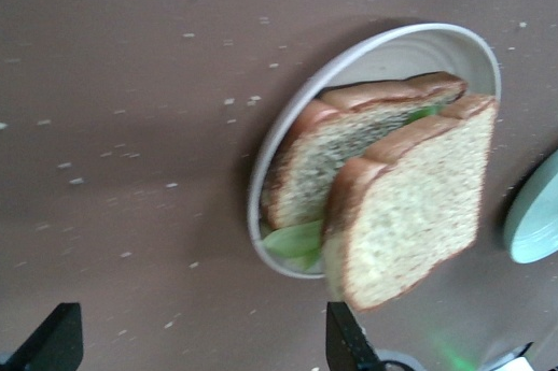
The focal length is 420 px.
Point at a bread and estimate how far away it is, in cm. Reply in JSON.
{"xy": [404, 200], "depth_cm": 26.1}
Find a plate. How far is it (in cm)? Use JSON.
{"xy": [406, 52], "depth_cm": 26.2}
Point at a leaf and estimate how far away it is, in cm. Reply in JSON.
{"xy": [291, 241], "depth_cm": 28.3}
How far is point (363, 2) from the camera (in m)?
0.24
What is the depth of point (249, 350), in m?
0.40
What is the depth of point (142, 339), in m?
0.32
